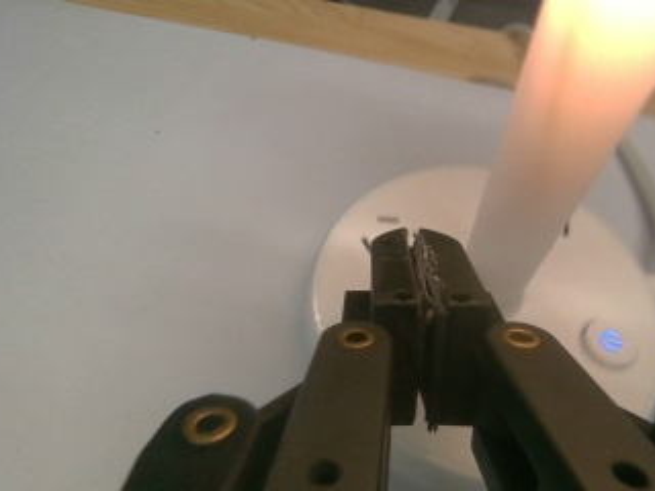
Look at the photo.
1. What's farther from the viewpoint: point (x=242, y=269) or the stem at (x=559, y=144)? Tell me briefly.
Looks like point (x=242, y=269).
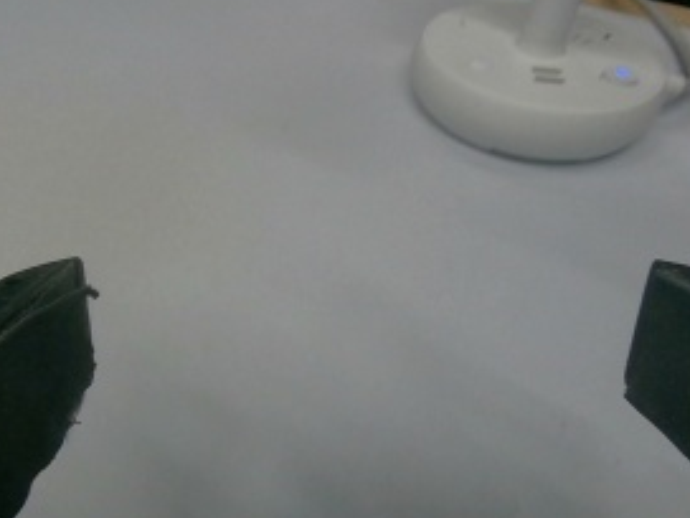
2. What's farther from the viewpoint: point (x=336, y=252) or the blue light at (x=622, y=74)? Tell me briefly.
Looks like the blue light at (x=622, y=74).
